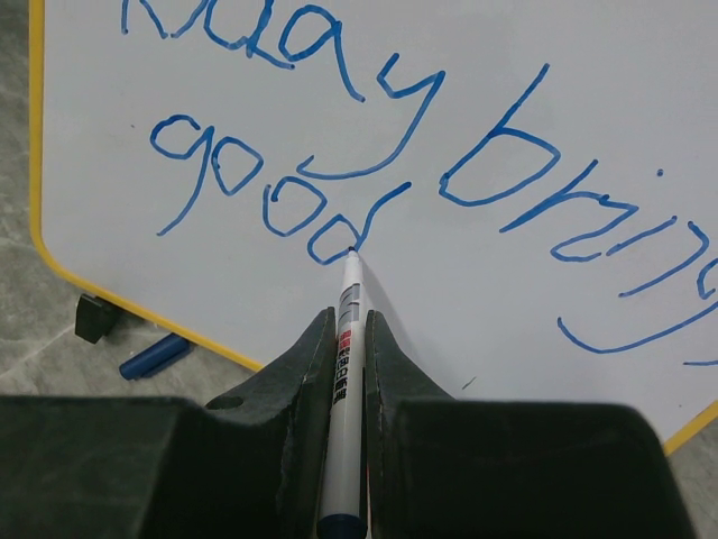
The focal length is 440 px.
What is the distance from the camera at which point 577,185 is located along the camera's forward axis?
0.170 metres

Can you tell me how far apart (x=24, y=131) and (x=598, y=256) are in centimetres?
34.1

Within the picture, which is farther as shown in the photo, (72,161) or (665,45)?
(72,161)

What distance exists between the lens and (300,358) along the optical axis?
0.102m

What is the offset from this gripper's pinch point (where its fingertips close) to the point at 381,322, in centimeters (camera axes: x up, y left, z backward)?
(0.2, -1.0, 1.4)

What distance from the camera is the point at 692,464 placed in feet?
0.942

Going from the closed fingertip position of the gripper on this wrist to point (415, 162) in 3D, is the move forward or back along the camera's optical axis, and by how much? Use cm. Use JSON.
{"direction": "forward", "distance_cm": 2.9}

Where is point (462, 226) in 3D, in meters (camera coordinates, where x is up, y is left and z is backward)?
(0.017, -0.040, -0.185)

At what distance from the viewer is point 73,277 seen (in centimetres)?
24.3

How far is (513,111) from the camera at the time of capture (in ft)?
0.534

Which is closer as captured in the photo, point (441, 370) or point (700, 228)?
point (700, 228)

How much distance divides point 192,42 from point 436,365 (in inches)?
7.03

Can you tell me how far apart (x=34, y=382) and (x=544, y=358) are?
285mm

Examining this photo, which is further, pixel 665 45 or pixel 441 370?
pixel 441 370

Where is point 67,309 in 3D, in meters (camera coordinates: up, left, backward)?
(-0.025, 0.182, -0.265)

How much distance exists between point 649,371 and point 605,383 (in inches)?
0.75

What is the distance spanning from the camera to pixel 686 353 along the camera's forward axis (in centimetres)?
19.0

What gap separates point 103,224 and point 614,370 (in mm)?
258

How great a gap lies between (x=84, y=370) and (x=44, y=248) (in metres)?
0.075

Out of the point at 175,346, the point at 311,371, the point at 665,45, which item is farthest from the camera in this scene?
the point at 175,346

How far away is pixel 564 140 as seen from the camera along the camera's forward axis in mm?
164

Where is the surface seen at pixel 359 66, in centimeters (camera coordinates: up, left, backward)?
(7.6, 0.3, -16.7)

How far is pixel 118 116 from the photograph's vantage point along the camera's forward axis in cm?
19.5

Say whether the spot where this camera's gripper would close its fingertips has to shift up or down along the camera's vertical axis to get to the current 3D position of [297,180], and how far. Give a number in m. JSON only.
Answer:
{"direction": "up", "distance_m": 0.056}

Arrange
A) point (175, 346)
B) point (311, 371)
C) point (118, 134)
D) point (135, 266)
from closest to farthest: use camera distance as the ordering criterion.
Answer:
point (311, 371) → point (118, 134) → point (135, 266) → point (175, 346)

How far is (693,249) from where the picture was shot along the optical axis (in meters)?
0.171

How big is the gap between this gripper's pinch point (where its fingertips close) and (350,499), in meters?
0.067
